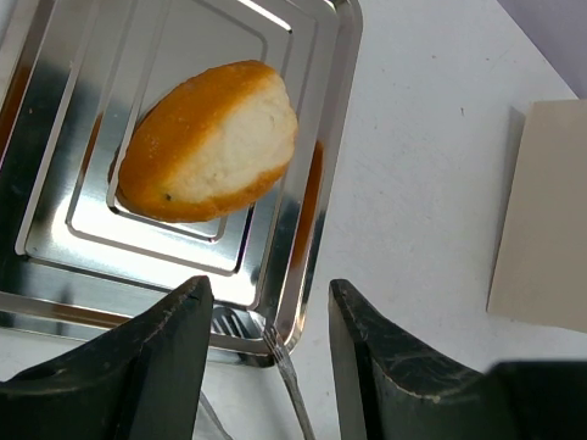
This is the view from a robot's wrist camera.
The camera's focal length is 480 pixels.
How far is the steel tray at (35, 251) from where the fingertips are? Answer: 0.213 m.
